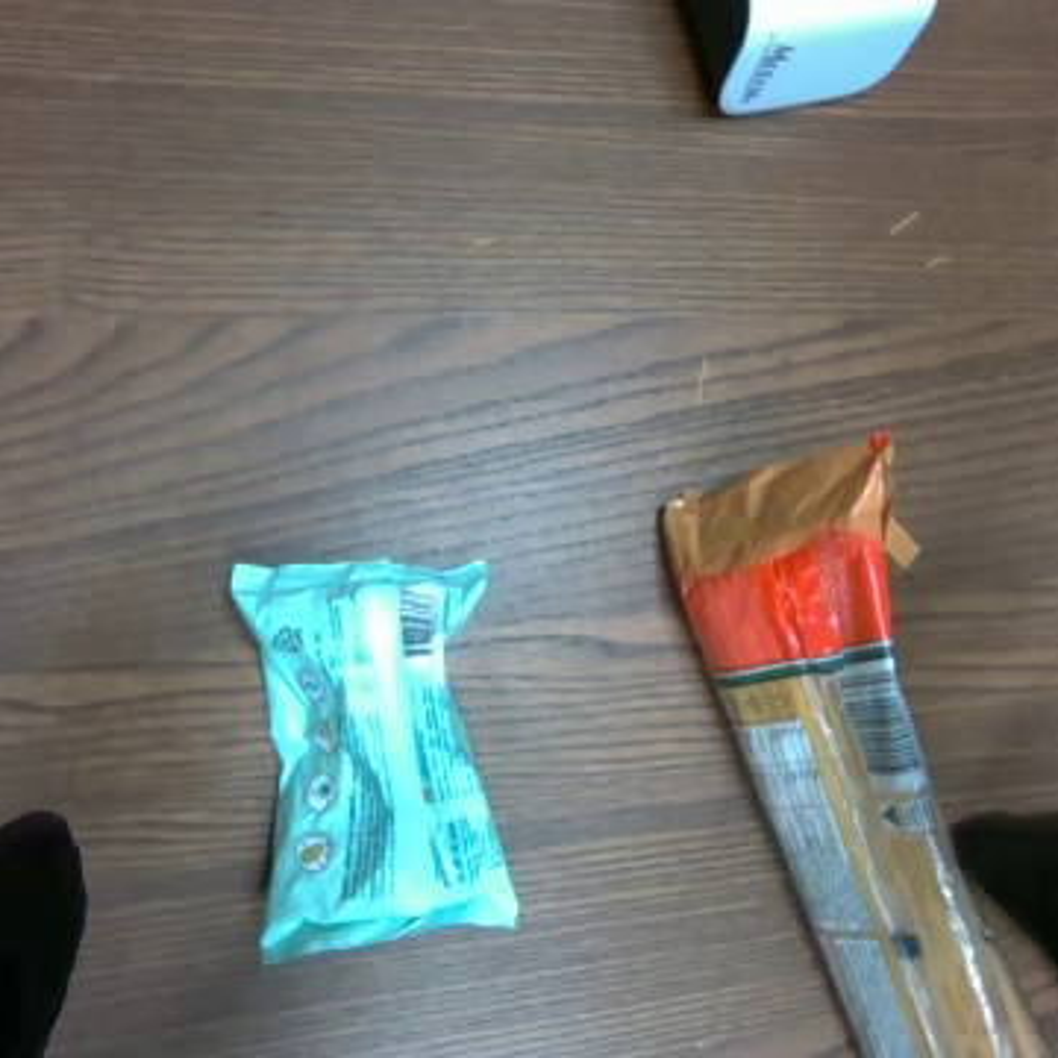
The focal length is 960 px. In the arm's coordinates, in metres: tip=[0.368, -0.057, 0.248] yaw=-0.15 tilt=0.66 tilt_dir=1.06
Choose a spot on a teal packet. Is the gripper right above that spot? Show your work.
Teal packet: at (389, 850)
Going straight down, the gripper lands at: (376, 740)
Gap right in the picture ≈ 0.005 m
Gap up in the picture ≈ -0.035 m
Picture right, in the arm's axes = (cos(yaw), sin(yaw)) = (cos(-0.15), sin(-0.15)) = (0.989, -0.149)
Picture up, in the arm's axes = (-sin(yaw), cos(yaw)) = (0.149, 0.989)
Move = gap right * picture right + gap up * picture up = 0.005 * (0.989, -0.149) + (-0.035) * (0.149, 0.989) = (0.000, -0.035) m
New position = tip + move = (0.368, -0.057) + (0.000, -0.035) = (0.368, -0.092) m
Distance to move = sqrt(0.000^2 + (-0.035)^2) = 0.035 m
Lined up (within 0.02 m)? 0.035 >= 0.02, so no
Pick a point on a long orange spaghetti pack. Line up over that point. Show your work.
Long orange spaghetti pack: at (780, 542)
Going straight down, the gripper lands at: (376, 740)
Gap right in the picture ≈ 0.129 m
Gap up in the picture ≈ 0.067 m
Picture right, in the arm's axes = (cos(yaw), sin(yaw)) = (cos(-0.15), sin(-0.15)) = (0.989, -0.149)
Picture up, in the arm's axes = (-sin(yaw), cos(yaw)) = (0.149, 0.989)
Move = gap right * picture right + gap up * picture up = 0.129 * (0.989, -0.149) + 0.067 * (0.149, 0.989) = (0.138, 0.047) m
New position = tip + move = (0.368, -0.057) + (0.138, 0.047) = (0.506, -0.010) m
Distance to move = sqrt(0.138^2 + 0.047^2) = 0.146 m
Already lined up (within 0.02 m)? 0.146 >= 0.02, so no
